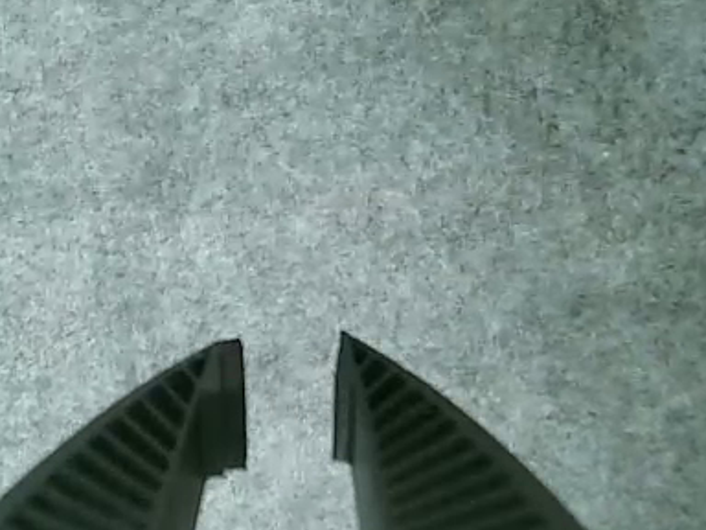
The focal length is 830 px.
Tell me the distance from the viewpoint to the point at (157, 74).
9.3 inches.
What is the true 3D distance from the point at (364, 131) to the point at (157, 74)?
2.5 inches.
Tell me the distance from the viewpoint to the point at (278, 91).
9.3 inches.
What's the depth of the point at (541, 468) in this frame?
10.2 inches.
